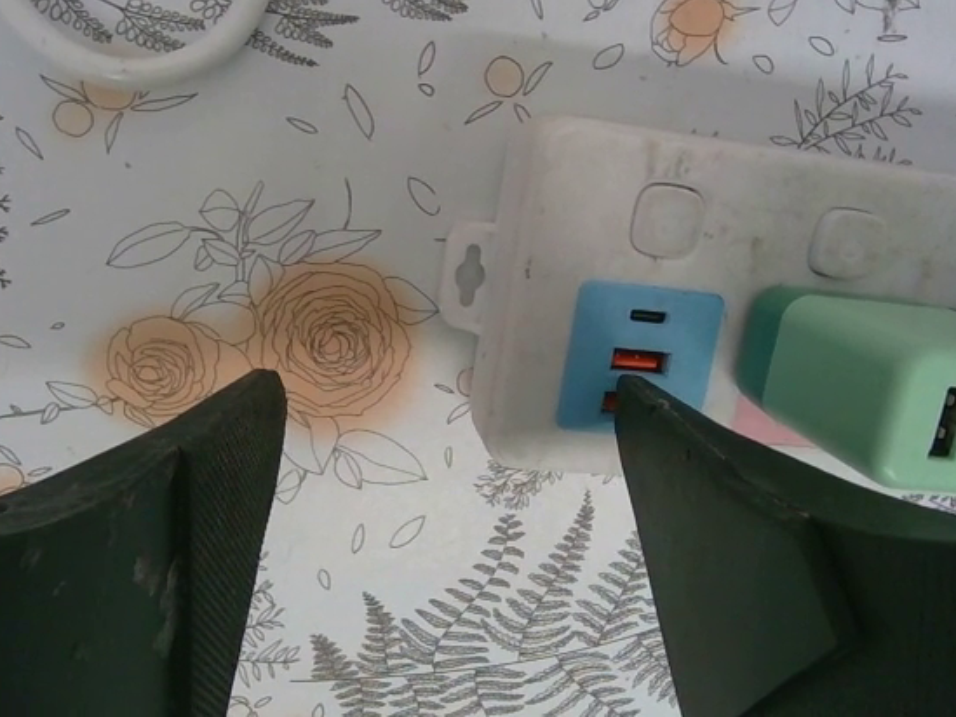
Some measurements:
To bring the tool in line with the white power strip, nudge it right.
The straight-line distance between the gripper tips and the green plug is 8.3 cm.
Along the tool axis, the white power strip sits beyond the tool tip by 2.4 cm.
